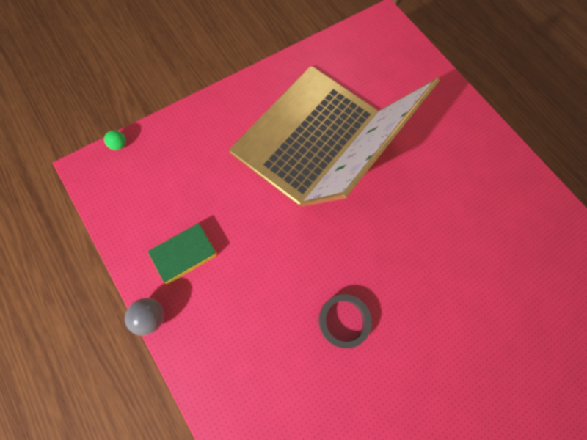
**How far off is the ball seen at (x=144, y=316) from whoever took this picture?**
0.610 meters

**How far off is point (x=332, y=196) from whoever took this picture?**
0.611 meters

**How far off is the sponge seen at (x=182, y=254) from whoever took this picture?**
0.685 meters

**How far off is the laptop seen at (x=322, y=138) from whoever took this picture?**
0.796 meters

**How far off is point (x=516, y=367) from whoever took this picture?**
0.677 meters

